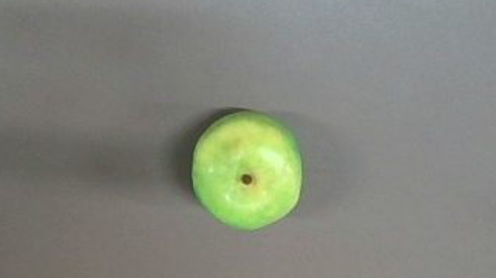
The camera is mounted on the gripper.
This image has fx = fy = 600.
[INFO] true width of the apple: 7 centimetres
